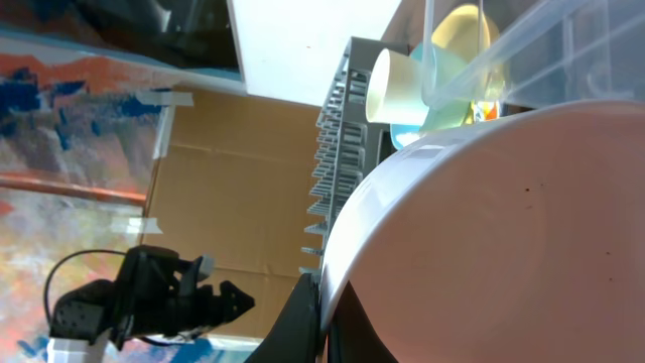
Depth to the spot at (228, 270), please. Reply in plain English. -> Seen from the camera, the spot at (228, 270) lies at a depth of 106.8 cm.
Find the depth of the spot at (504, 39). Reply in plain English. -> The depth at the spot at (504, 39) is 12.6 cm.
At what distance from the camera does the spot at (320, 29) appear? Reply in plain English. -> The depth at the spot at (320, 29) is 78.7 cm.
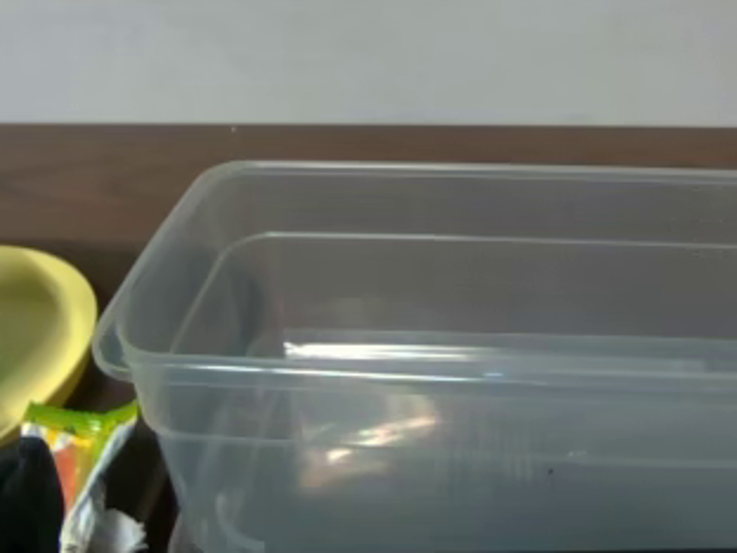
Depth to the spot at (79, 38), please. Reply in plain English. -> Seen from the camera, the spot at (79, 38) lies at a depth of 61.1 cm.
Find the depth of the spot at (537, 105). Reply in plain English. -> The depth at the spot at (537, 105) is 60.5 cm.
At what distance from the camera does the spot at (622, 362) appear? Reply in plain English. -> The depth at the spot at (622, 362) is 35.7 cm.
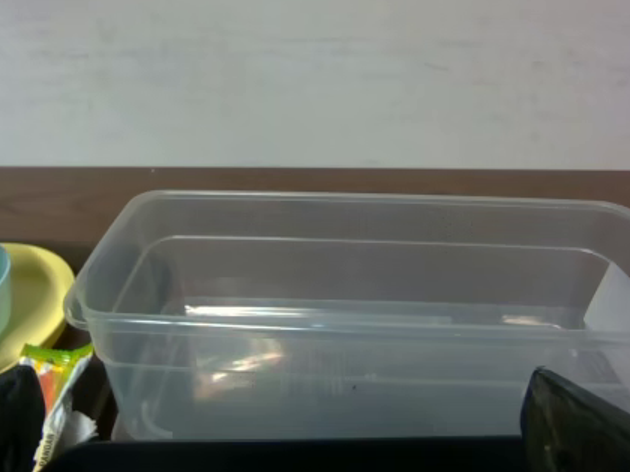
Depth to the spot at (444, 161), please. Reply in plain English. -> Seen from the camera, the spot at (444, 161) lies at a depth of 63.7 cm.
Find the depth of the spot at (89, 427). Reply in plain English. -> The depth at the spot at (89, 427) is 25.0 cm.
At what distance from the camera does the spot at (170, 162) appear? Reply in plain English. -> The depth at the spot at (170, 162) is 61.9 cm.
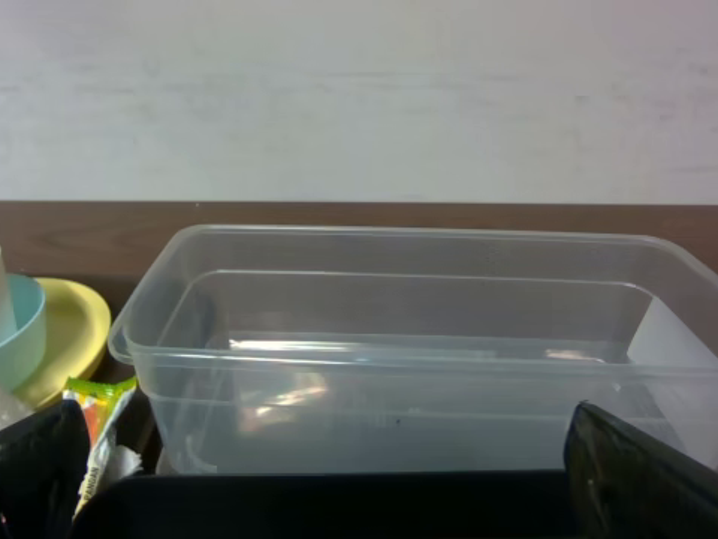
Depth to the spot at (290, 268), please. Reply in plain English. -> Seen from the camera, the spot at (290, 268) lies at a depth of 33.0 cm.
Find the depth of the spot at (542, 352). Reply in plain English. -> The depth at the spot at (542, 352) is 36.9 cm.
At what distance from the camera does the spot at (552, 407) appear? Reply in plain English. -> The depth at the spot at (552, 407) is 23.3 cm.
